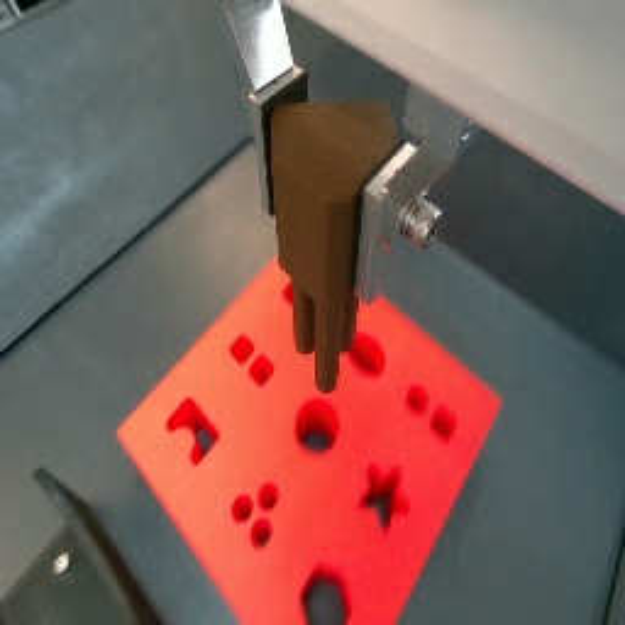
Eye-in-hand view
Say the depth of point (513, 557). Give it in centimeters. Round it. It's about 31 cm away.
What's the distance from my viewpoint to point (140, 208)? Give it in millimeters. Approximately 465 mm.
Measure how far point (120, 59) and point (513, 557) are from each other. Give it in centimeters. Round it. That's roughly 57 cm.
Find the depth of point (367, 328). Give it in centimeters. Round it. Estimated at 35 cm.
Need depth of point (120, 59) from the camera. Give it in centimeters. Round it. About 46 cm.
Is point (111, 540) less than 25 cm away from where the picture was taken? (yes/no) no
